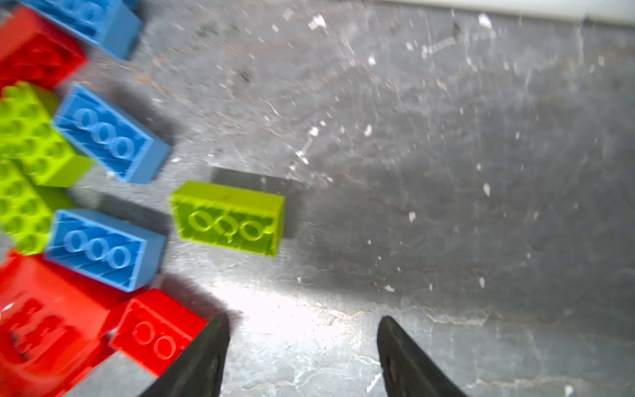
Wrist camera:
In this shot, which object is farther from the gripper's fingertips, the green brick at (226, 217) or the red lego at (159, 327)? the red lego
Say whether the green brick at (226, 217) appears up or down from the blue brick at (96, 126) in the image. down
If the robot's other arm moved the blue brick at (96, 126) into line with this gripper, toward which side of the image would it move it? right
